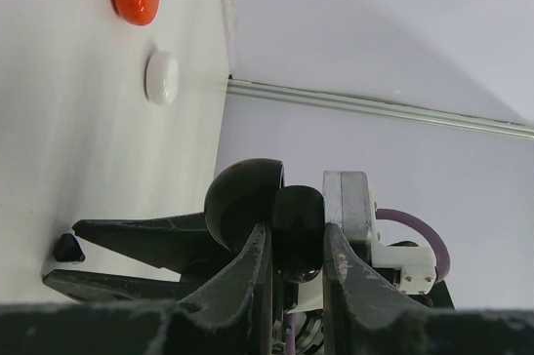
How wide is the black charging case located at (299, 207) from the gripper's point of view, in inches? Leave out the unit.
Answer:
0.7
Say how far the black charging case located at (299, 207) is from the earbud located at (65, 247). In inches, please. Leave out the unit.
Answer:
6.1
How far back from the lens is the black charging case located at (299, 207), in inches? Leave out the unit.
Answer:
5.2
Longest visible extent of the black charging case located at (299, 207), in inches? Leave out the unit.
Answer:
1.4
